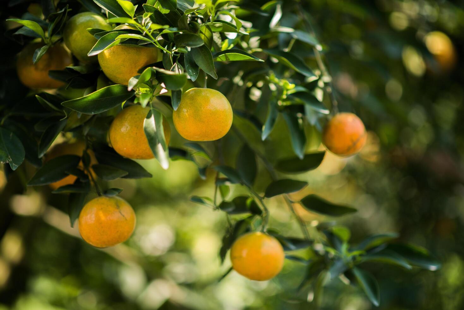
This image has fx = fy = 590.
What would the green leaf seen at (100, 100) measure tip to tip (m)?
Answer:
0.071
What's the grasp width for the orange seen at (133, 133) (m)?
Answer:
0.063
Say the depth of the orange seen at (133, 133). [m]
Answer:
0.624
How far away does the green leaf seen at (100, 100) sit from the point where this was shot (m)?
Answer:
0.589
